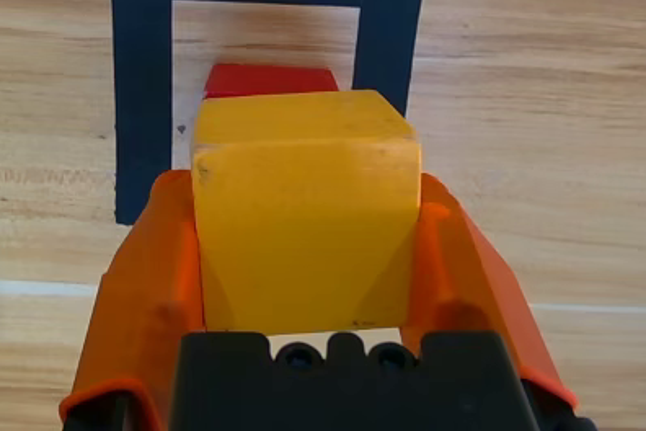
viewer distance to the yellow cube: 11.4 centimeters.
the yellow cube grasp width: 4.0 centimeters.
